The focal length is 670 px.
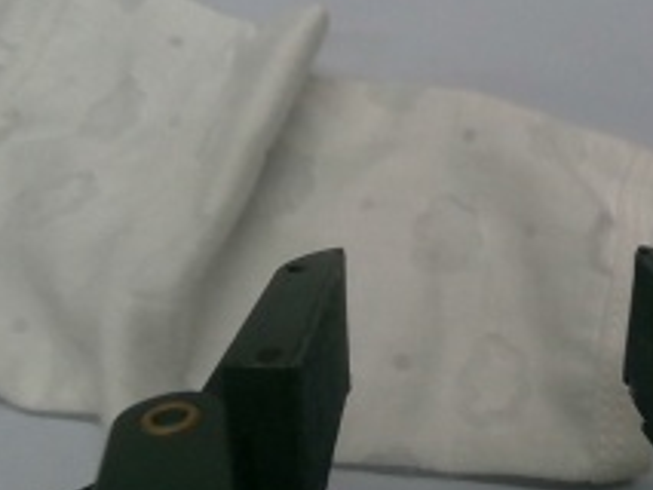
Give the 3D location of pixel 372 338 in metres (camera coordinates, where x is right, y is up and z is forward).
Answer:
(0.010, -0.019, 0.133)

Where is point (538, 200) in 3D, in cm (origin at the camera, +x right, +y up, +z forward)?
(4.7, 1.0, 14.2)

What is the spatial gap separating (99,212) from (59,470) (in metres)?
0.057

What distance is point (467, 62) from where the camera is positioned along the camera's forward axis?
0.548ft

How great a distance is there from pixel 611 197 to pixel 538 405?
0.051 m

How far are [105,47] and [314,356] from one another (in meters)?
0.142

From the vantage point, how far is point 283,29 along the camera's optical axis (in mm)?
180

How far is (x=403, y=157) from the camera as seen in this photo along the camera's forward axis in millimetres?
155

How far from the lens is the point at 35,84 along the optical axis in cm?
18.8

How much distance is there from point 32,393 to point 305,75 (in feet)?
0.315

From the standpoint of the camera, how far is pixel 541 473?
11.5cm

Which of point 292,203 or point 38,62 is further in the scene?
point 38,62

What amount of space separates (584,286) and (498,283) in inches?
0.69

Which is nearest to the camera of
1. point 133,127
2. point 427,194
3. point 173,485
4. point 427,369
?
point 173,485

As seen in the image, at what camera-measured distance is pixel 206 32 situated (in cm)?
18.8

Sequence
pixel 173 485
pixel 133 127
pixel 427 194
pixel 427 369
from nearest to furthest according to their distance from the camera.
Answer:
pixel 173 485 → pixel 427 369 → pixel 427 194 → pixel 133 127

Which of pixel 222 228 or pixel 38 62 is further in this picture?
pixel 38 62

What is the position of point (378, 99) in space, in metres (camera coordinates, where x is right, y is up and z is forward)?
(0.013, 0.036, 0.165)

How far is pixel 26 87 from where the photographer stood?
0.188 m

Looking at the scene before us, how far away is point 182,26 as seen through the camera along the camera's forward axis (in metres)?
0.191

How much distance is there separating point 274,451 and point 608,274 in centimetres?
8.6

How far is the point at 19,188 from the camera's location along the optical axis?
170 mm
